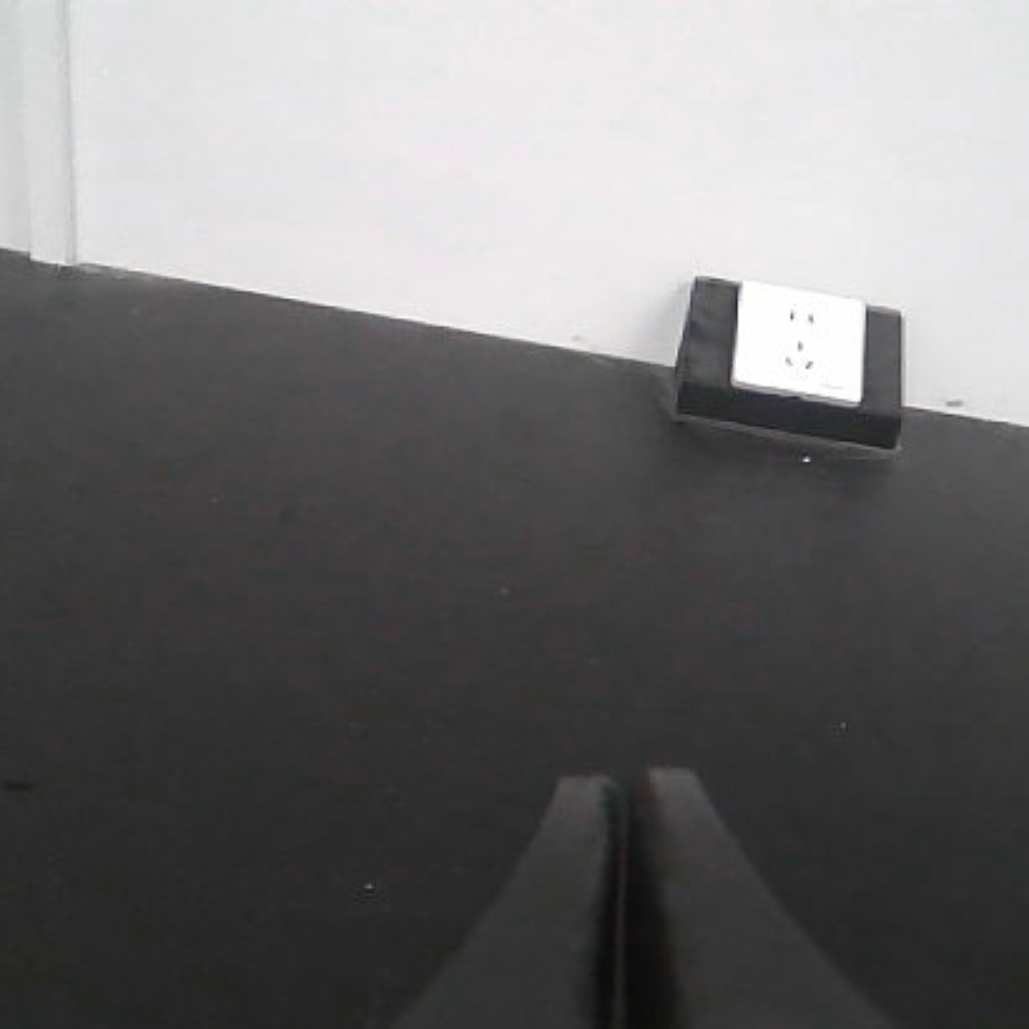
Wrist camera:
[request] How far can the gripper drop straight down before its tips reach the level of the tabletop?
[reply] 8.5 inches
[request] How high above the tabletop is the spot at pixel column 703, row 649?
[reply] 0.0 inches
